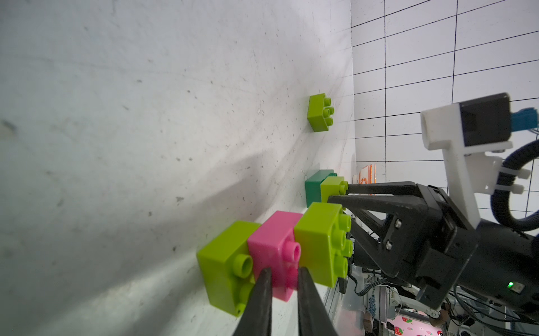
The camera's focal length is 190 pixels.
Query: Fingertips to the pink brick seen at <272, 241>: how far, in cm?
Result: 1.8 cm
